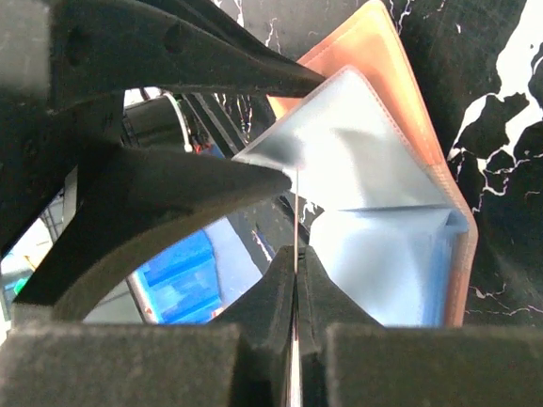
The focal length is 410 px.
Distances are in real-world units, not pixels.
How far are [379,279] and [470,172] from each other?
1.98 inches

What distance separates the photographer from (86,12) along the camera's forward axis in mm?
80

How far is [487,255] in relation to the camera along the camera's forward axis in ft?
0.461

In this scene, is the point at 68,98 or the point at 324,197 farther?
the point at 324,197

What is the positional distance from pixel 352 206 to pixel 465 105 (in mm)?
63

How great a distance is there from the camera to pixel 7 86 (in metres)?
0.077

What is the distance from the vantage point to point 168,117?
0.409 m

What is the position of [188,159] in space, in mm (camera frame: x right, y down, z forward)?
(-36, -19, 181)

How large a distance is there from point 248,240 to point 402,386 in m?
0.387

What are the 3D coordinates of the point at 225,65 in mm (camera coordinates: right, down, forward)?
(-14, -42, 124)

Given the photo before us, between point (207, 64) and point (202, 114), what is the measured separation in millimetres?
283

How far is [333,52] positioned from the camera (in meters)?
0.159

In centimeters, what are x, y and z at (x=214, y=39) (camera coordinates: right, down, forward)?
(-1.6, -4.7, 11.7)

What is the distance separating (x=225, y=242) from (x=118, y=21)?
1.467 feet

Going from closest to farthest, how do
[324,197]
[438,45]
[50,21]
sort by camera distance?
1. [50,21]
2. [438,45]
3. [324,197]

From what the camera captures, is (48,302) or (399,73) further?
(399,73)

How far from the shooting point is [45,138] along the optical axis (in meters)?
0.110

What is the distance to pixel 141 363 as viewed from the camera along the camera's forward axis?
1.28 inches

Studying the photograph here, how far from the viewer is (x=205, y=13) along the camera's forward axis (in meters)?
0.154

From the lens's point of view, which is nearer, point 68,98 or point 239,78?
point 68,98

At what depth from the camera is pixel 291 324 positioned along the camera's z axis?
0.263ft

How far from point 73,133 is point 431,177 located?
0.383 feet

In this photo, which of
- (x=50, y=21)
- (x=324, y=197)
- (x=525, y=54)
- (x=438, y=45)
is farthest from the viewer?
(x=324, y=197)
